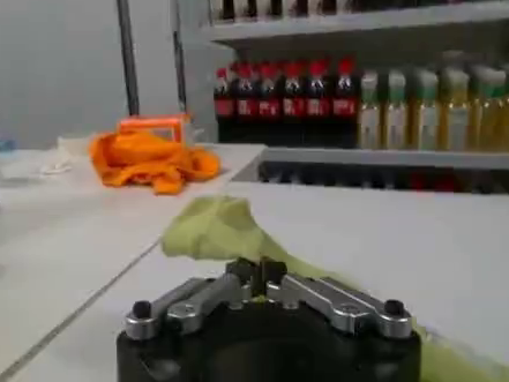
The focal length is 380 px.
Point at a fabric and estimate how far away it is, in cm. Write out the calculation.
Location: (135, 158)
Opposite edges: (89, 153), (218, 172)
Apparent size = √((218 - 89)² + (172 - 153)²) = 130 px
True size ≈ 24.3 cm
Depth = focal length · true size / apparent size = 380 · 24.3 / 130 = 71.0 cm
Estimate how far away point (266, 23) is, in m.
1.09
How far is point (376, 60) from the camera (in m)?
1.29
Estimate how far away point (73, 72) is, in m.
2.05
